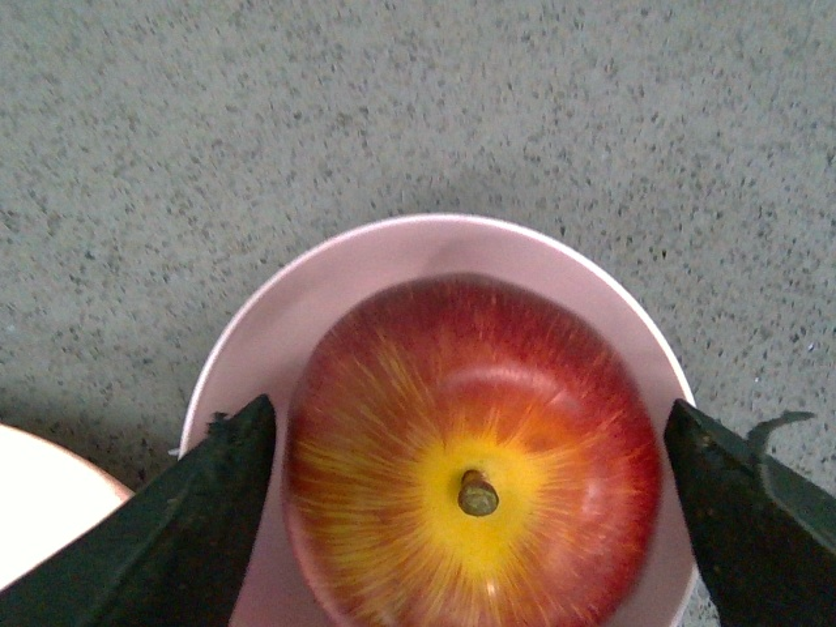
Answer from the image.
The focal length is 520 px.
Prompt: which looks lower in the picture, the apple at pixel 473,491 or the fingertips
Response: the apple at pixel 473,491

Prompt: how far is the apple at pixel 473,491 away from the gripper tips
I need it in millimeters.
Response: 21

